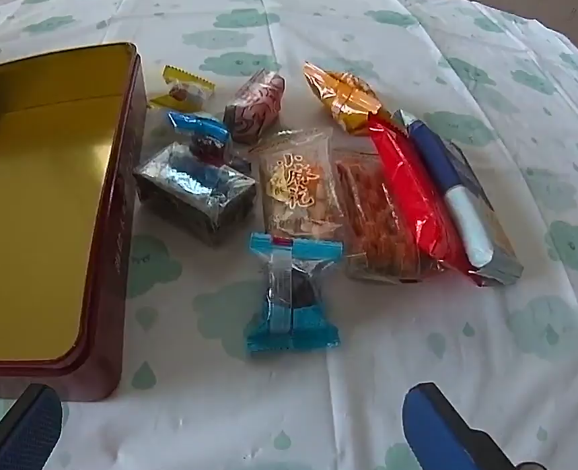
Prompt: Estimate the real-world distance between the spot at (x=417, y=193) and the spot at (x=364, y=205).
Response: 0.030 m

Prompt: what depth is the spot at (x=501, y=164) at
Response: 0.302 m

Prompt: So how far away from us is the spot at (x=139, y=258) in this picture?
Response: 0.216 m

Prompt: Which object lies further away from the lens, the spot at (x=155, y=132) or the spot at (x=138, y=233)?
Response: The spot at (x=155, y=132)

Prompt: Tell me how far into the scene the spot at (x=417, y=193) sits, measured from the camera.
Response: 0.218 m

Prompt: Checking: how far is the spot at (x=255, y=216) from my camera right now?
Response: 0.240 m

